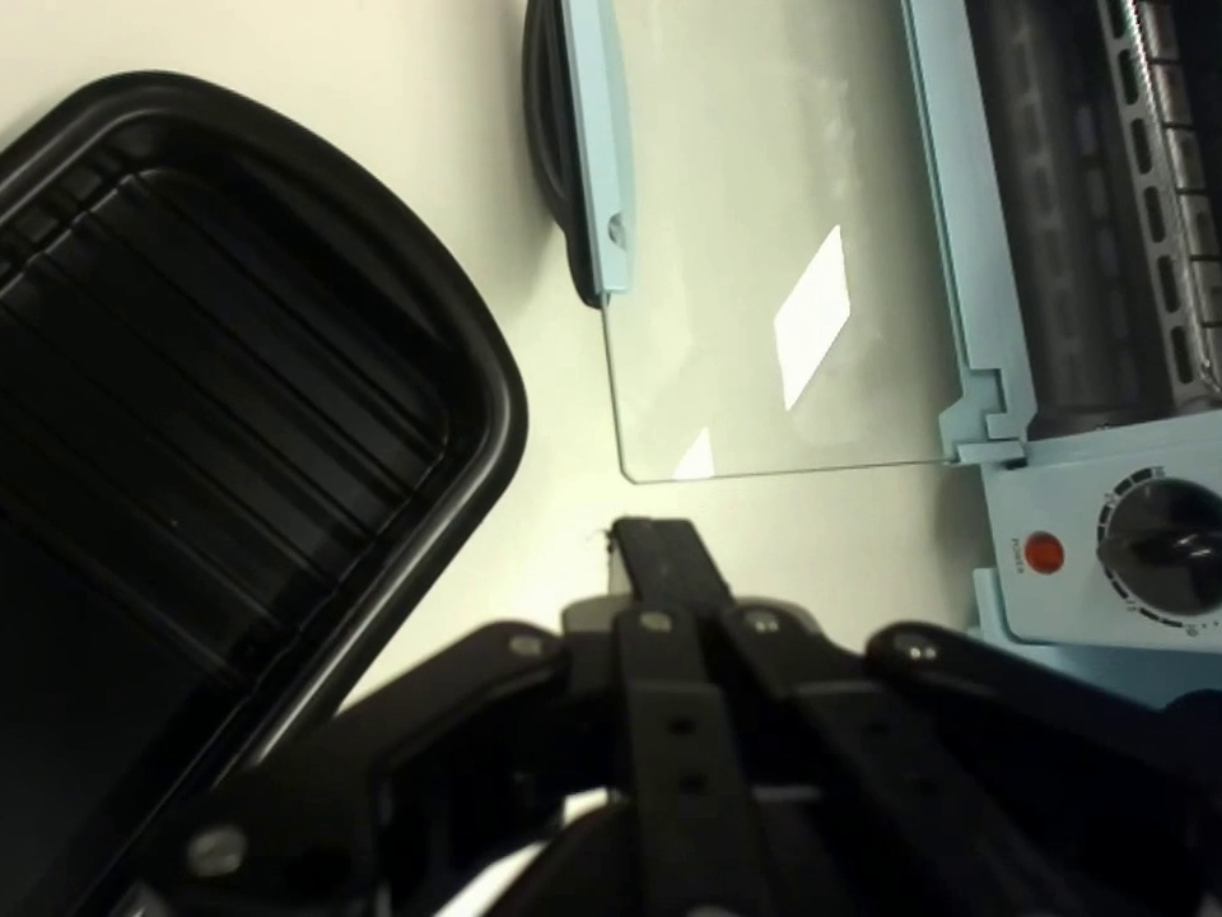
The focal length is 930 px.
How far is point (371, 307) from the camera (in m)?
0.27
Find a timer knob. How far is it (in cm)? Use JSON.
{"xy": [1175, 548], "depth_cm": 25.3}
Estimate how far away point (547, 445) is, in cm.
29.5
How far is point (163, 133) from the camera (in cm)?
25.3
